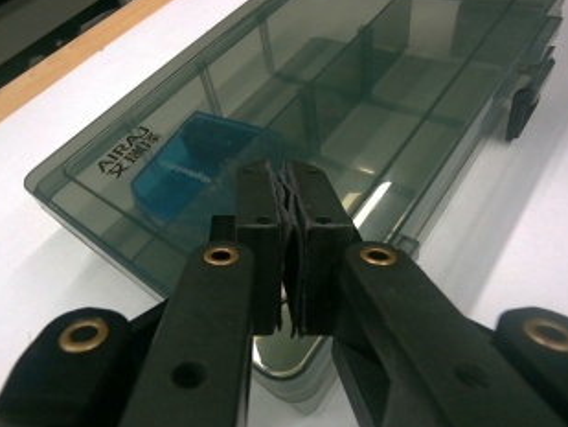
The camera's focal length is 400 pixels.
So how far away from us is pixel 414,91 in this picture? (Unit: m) It's about 0.213 m away.
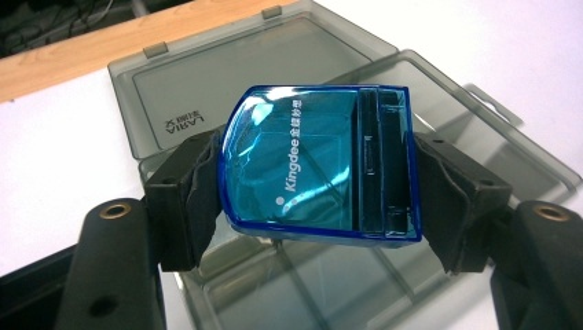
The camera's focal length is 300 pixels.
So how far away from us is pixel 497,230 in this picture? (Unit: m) It's about 0.072 m away.
